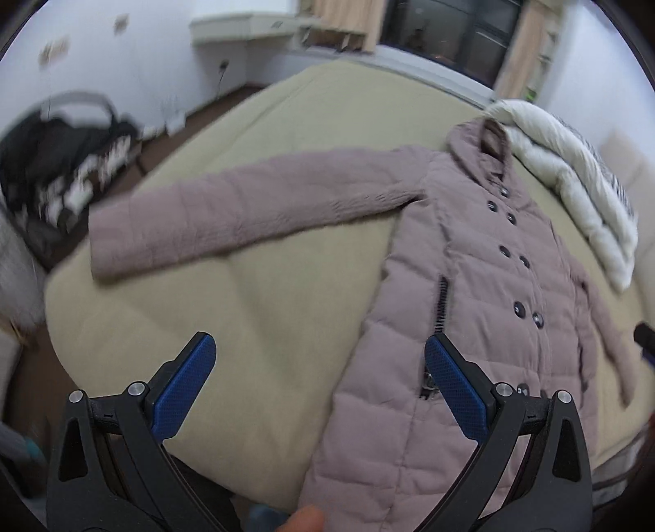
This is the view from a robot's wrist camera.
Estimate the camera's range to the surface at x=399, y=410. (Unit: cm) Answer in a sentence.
The range from the camera to the surface at x=399, y=410 is 19.3 cm.
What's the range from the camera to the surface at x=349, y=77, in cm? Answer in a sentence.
The z-distance from the camera to the surface at x=349, y=77 is 93.9 cm.
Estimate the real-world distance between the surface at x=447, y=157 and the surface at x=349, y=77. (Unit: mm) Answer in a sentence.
The vector from the surface at x=447, y=157 to the surface at x=349, y=77 has a length of 806 mm.
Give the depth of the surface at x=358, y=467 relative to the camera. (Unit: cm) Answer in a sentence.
The camera sees the surface at x=358, y=467 at a depth of 15.9 cm.
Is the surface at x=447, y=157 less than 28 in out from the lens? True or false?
true
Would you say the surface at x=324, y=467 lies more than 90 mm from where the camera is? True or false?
true
